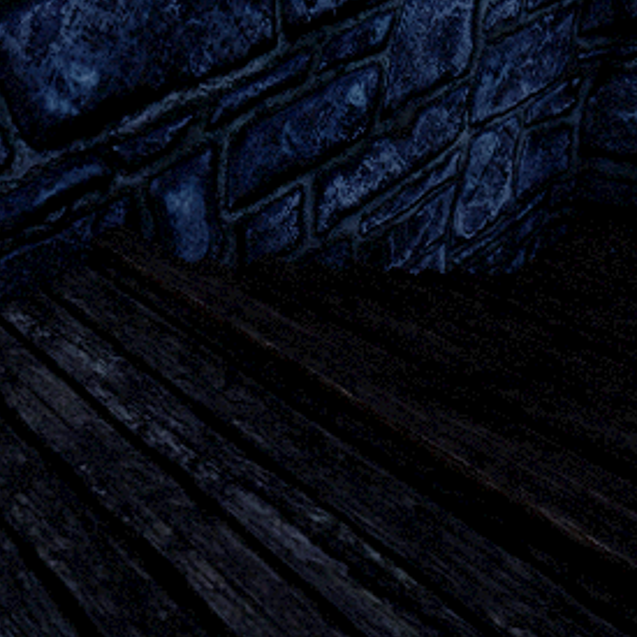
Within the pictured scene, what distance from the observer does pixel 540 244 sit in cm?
646

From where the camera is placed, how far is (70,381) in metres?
2.06

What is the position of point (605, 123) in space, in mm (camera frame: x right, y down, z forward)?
(2053, -1487, 5922)

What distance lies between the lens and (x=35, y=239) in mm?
2506

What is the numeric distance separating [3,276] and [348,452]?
1374mm

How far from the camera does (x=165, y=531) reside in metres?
1.71

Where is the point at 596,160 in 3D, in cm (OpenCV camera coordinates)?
(204, -125, 612)

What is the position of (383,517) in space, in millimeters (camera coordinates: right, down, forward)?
(120, 429, 1778)

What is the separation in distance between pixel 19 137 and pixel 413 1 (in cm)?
226

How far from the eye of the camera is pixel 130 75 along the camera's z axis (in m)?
2.53

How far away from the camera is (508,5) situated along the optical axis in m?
4.46

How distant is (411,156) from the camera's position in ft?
14.1

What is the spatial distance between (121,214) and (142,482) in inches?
51.5

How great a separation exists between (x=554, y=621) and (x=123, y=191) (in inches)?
76.1

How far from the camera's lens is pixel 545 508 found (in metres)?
1.76

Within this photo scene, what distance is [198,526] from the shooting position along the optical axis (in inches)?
67.8

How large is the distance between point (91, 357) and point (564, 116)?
4.65 m

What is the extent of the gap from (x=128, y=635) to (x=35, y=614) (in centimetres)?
20
